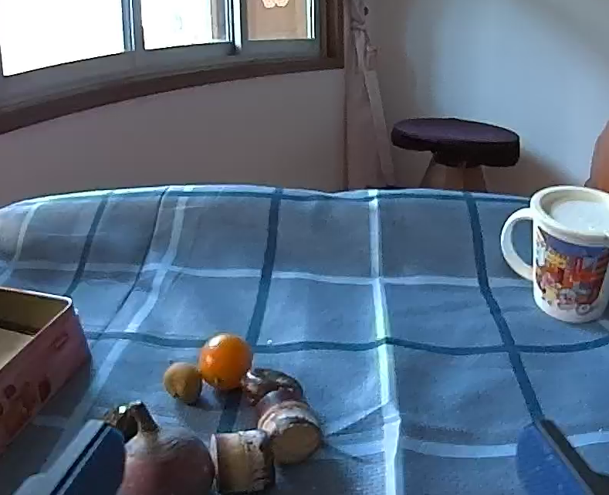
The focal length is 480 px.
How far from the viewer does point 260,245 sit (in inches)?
18.73

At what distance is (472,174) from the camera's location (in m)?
2.123

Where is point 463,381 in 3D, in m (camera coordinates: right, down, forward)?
(0.112, 0.093, 0.310)

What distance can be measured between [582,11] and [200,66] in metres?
1.845

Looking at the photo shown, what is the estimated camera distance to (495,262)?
442 mm

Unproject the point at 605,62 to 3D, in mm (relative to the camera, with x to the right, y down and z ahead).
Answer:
(1482, -964, 1882)

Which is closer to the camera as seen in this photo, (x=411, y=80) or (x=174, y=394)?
(x=174, y=394)

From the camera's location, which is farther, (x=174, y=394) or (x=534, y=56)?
(x=534, y=56)

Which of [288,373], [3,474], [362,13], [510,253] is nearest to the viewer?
[3,474]

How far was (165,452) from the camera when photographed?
20.7cm

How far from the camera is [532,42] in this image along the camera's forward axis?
207.8cm

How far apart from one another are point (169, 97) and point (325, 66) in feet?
3.253

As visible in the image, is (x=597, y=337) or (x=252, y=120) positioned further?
(x=252, y=120)

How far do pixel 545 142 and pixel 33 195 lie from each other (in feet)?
7.661

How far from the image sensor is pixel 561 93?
208.8cm

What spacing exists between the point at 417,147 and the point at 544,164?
79.1 cm

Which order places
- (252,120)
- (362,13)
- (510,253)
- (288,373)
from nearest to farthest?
1. (288,373)
2. (510,253)
3. (252,120)
4. (362,13)

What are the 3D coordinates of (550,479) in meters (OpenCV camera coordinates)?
(0.055, 0.051, 0.086)

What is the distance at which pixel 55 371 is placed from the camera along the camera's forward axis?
1.003 feet

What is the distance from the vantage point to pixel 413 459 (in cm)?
24.1

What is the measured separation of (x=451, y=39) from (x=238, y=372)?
8.251 feet

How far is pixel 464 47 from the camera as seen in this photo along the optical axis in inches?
90.90

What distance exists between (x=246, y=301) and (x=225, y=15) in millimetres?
1774
